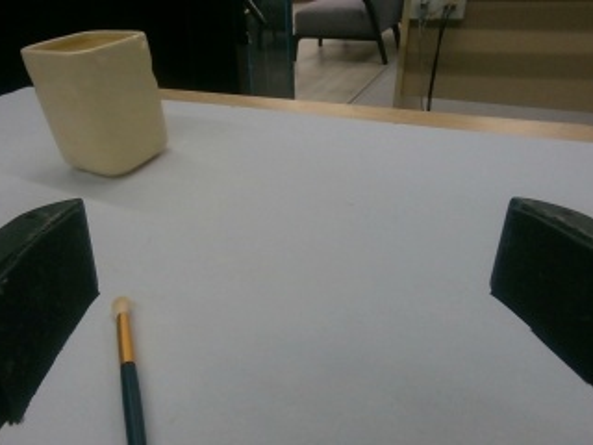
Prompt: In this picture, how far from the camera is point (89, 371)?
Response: 19.1 cm.

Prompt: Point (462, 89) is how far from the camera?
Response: 151.5 cm.

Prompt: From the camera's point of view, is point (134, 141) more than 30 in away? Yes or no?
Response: No.

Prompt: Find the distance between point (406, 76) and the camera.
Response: 157.3 cm.

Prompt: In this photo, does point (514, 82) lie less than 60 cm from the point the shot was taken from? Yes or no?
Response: No.

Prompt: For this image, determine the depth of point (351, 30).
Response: 323.2 cm.

